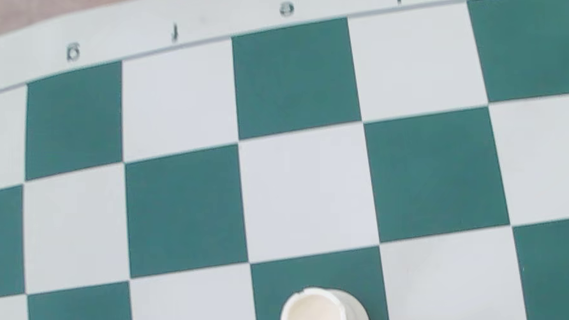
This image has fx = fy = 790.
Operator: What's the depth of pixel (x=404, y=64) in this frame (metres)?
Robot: 0.237 meters
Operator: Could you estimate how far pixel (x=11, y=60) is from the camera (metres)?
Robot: 0.268 meters
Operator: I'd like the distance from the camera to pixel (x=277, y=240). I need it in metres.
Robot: 0.227 meters
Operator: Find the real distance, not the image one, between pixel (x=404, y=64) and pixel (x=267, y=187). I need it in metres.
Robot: 0.056 meters
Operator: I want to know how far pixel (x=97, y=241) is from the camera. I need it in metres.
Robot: 0.238 meters
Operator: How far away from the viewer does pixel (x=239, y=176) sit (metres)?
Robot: 0.236 meters
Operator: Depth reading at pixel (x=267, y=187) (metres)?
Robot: 0.233 meters
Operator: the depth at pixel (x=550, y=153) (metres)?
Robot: 0.220 meters
